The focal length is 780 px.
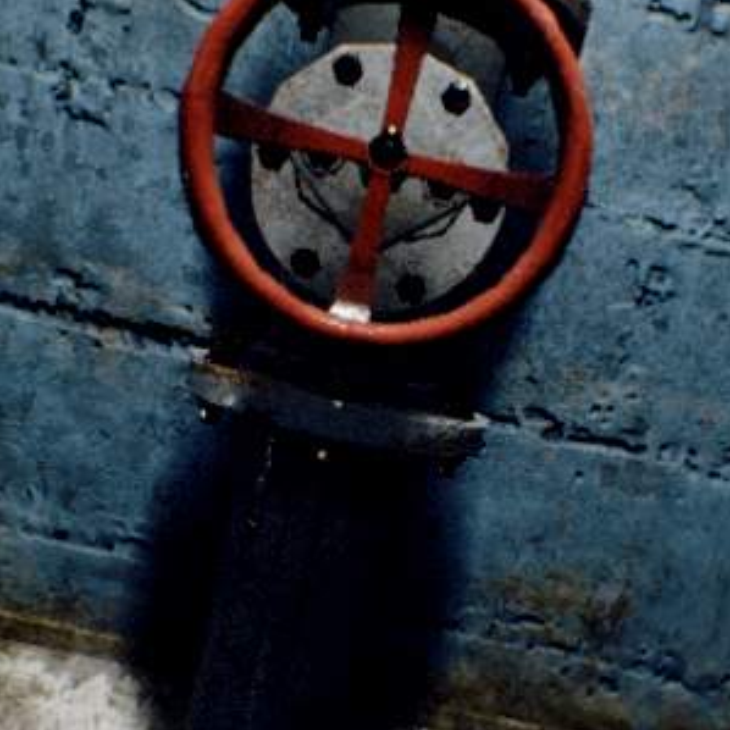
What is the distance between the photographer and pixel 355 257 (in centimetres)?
70

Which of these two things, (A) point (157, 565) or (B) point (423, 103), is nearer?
(B) point (423, 103)

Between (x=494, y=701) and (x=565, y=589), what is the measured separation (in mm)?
202

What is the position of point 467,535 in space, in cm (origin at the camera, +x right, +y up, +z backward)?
(15, -25, -112)

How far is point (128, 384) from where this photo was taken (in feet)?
3.65

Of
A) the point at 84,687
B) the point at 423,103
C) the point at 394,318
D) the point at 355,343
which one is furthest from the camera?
the point at 84,687

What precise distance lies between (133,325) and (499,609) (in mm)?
666

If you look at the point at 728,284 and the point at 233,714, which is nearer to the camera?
the point at 233,714

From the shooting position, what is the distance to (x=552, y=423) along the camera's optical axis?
1.11 metres

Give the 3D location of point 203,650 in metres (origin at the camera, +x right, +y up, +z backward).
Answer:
(-0.21, -0.37, -0.99)

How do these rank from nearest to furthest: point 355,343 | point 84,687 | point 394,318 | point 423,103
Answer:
point 355,343
point 423,103
point 394,318
point 84,687

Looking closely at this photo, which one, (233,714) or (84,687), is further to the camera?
(84,687)

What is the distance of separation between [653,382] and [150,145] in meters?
0.77

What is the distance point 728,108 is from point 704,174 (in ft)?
0.30

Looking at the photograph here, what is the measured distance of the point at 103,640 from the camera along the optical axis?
111 cm

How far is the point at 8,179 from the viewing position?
1098 mm

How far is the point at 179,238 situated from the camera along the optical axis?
43.3 inches

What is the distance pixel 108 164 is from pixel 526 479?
73 cm

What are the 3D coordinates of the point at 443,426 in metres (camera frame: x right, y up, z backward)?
(0.09, -0.07, -0.87)

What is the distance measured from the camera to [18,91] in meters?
1.09

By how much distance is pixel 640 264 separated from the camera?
43.1 inches

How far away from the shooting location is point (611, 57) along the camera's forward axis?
3.54 ft

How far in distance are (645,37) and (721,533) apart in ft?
2.30
